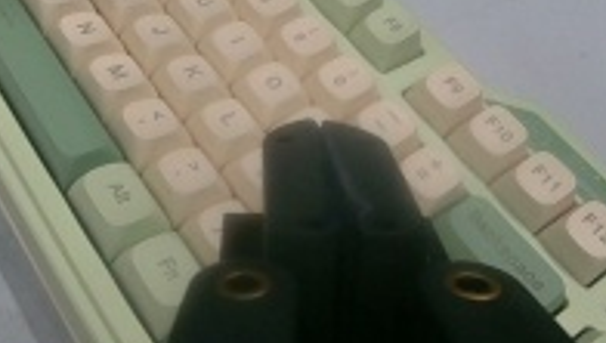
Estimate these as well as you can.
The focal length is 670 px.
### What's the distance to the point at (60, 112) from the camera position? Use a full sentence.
Seen from the camera, the point at (60, 112) lies at a depth of 17.4 cm.

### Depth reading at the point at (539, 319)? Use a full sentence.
The point at (539, 319) appears at a camera distance of 6.9 cm.

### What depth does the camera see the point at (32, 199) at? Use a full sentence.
The camera is separated from the point at (32, 199) by 16.6 cm.

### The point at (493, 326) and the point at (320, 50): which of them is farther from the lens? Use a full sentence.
Of the point at (493, 326) and the point at (320, 50), the one farther from the camera is the point at (320, 50).

